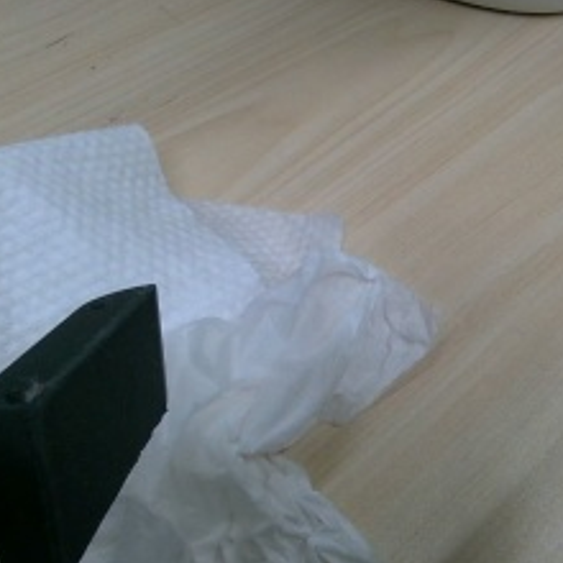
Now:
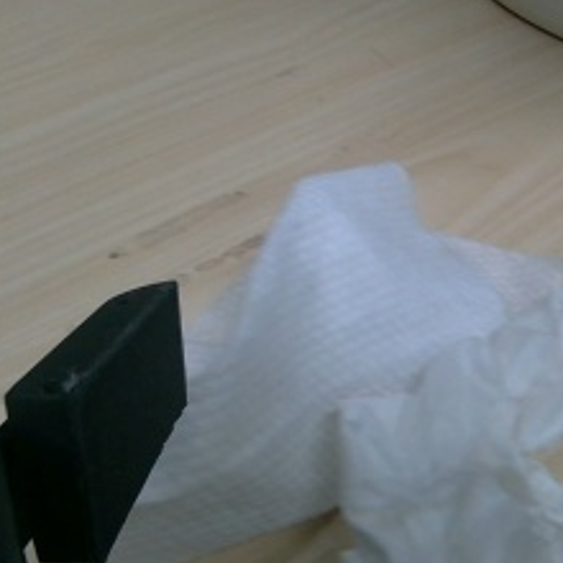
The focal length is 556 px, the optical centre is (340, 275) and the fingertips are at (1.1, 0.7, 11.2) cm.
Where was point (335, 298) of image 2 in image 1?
[22, 291]
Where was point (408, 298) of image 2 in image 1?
[123, 280]
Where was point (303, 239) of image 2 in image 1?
out of view
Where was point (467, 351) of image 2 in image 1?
[188, 337]
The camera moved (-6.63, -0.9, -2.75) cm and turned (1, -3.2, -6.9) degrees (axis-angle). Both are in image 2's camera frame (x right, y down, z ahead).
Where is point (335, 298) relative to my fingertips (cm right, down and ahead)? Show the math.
Same point in image 1: (22, 291)
Lens distortion: small
Without the rotation = (22, 291) rotated by (-1, 3.2, 6.9) degrees = (62, 265)
Disparity in x = 62 - 335 = -273 px
Pixels from centre = 62 - 340 = -278 px
Depth = (focal length * move right - pixels from centre * move ahead) / disparity = (556 * (-6.63) - (-278) * (-2.75)) / (-273) = (-3686.28 - 764.5) / (-273) = -4450.78 / (-273) = 16.3 cm
Right of the camera = (x - centre x) * depth / focal length = (335 - 340) * 16.3 / 556 = -0.1 cm
Down from the camera = (y - centre y) * depth / focal length = (298 - 275) * 16.3 / 556 = 0.7 cm
Offset = (right, down, depth) - fingertips = (-0.1, 0.7, 16.3) - (1.1, 0.7, 11.2) = (-1.2, 0.0, 5.1) cm
Between the fingers? no
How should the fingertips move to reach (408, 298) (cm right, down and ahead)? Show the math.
Same point in image 1: (123, 280)
Lens distortion: small
Without the rotation = (123, 280) rotated by (-1, 3.2, 6.9) degrees = (158, 266)
Disparity in x = 158 - 408 = -250 px
Pixels from centre = 158 - 340 = -182 px
Depth = (focal length * move right - pixels from centre * move ahead) / disparity = (556 * (-6.63) - (-182) * (-2.75)) / (-250) = (-3686.28 - 500.5) / (-250) = -4186.78 / (-250) = 16.7 cm
Right of the camera = (x - centre x) * depth / focal length = (408 - 340) * 16.7 / 556 = 2.0 cm
Down from the camera = (y - centre y) * depth / focal length = (298 - 275) * 16.7 / 556 = 0.7 cm
Offset = (right, down, depth) - fingertips = (2.0, 0.7, 16.7) - (1.1, 0.7, 11.2) = (0.9, 0.0, 5.5) cm
Between the fingers? no
